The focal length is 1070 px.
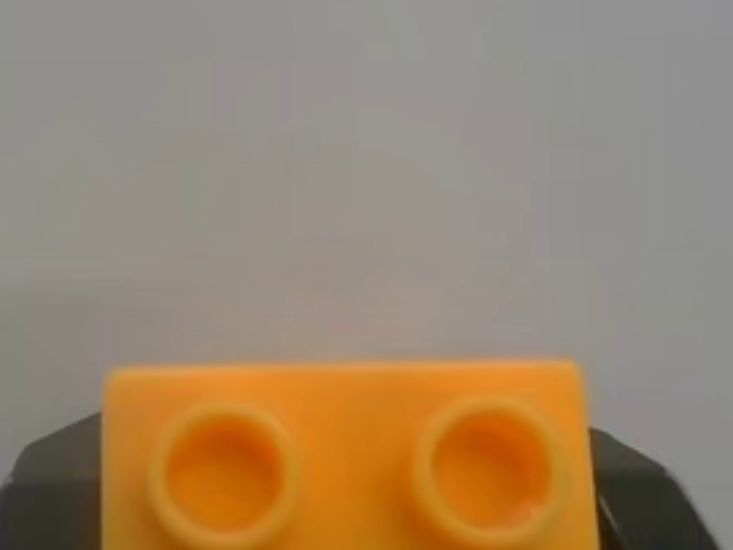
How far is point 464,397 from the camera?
0.073 meters

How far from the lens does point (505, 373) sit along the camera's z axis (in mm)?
77

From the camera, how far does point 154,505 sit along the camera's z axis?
0.068 meters

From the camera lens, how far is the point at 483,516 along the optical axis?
7.3 centimetres

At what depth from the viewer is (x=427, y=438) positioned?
72 millimetres
